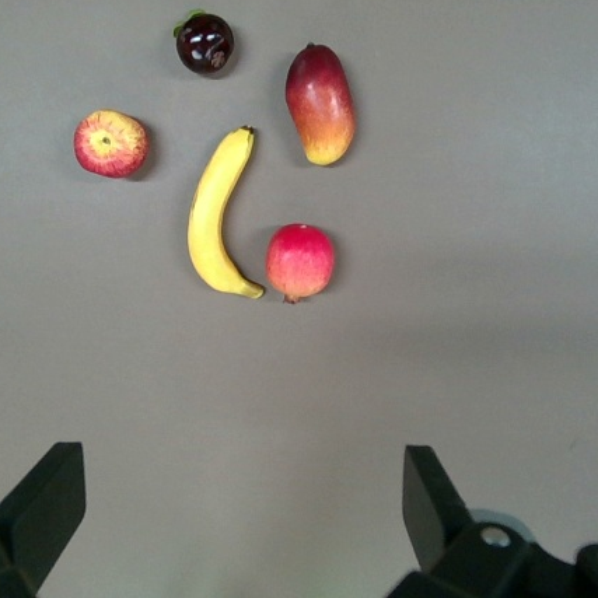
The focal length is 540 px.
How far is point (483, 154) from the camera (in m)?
0.61
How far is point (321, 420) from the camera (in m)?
0.66
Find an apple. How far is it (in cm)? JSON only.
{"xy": [112, 144], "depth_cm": 55.8}
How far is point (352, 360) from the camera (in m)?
0.65
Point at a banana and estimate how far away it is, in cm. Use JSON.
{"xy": [214, 213], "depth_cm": 59.1}
